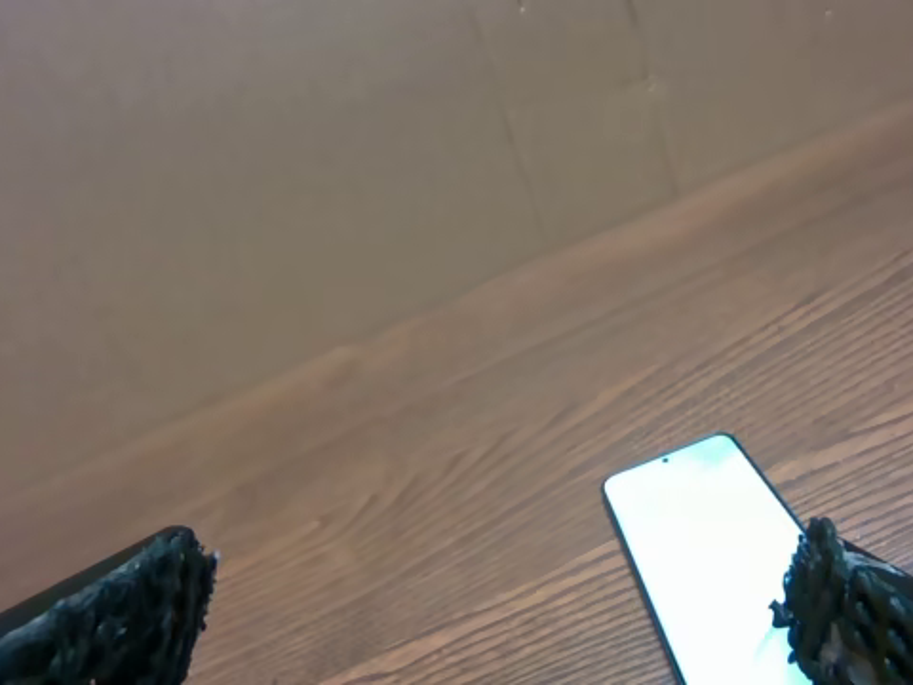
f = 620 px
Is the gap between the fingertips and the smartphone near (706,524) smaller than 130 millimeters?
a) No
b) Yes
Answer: a
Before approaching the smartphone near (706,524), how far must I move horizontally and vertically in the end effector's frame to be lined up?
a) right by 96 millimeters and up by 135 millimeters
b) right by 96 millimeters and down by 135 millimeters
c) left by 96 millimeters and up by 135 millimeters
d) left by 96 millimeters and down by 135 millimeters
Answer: b
